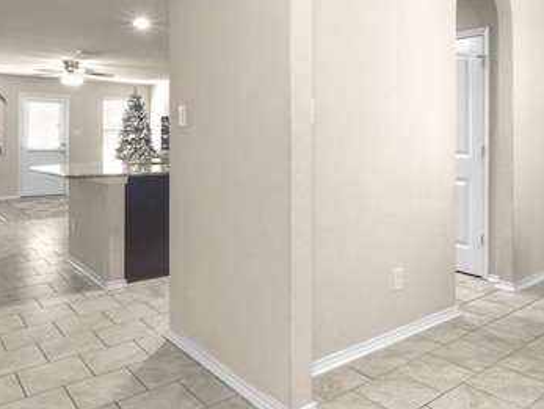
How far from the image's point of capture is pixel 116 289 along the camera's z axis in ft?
13.3

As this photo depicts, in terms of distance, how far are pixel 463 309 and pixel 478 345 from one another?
1.93 ft

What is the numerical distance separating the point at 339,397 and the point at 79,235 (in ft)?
10.3

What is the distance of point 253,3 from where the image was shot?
213 cm

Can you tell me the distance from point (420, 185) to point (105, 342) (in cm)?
201

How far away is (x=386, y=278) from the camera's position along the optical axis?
289 centimetres

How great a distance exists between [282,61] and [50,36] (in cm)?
520

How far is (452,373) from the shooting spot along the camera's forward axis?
2.58m

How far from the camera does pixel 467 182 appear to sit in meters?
4.14

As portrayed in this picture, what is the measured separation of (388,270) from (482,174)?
1.68 m

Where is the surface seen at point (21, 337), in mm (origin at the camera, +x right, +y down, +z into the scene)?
(-1430, 743, 3140)

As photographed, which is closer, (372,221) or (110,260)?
(372,221)

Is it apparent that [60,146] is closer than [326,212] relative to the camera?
No

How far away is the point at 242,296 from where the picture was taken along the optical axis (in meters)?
2.39

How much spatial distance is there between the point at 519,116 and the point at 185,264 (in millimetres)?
2659

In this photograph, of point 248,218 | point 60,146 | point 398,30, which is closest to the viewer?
point 248,218

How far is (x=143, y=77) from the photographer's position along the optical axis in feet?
33.8

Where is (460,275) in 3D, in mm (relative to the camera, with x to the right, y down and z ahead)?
(1555, 567, 4260)

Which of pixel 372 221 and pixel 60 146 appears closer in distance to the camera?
pixel 372 221

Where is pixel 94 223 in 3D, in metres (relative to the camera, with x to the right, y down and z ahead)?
(-1.44, 0.13, 4.33)

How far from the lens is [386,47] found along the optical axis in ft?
8.83

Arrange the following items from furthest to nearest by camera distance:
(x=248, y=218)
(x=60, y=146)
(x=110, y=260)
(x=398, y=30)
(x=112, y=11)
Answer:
(x=60, y=146)
(x=112, y=11)
(x=110, y=260)
(x=398, y=30)
(x=248, y=218)

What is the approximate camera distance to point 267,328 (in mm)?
2247
